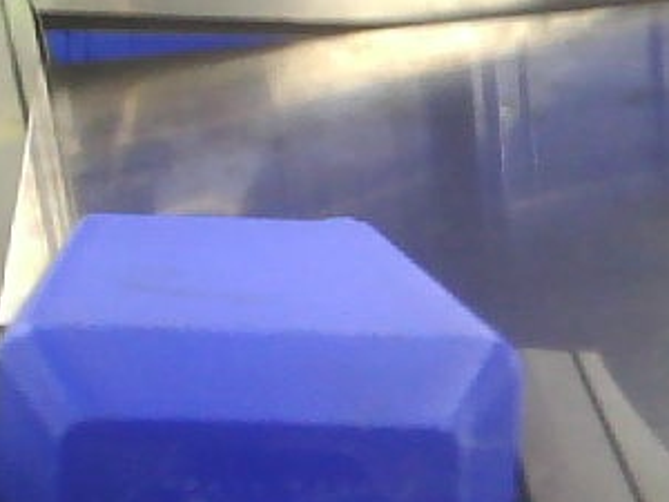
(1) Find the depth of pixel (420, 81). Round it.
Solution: Close to 63 centimetres.
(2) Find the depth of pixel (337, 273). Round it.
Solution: Close to 11 centimetres.
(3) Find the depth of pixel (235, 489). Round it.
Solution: Close to 8 centimetres.
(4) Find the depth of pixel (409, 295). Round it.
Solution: Close to 11 centimetres.
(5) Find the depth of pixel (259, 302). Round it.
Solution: Close to 10 centimetres.
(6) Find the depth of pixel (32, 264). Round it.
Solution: Close to 49 centimetres.
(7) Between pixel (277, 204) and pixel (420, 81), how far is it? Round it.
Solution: Estimated: 14 centimetres.
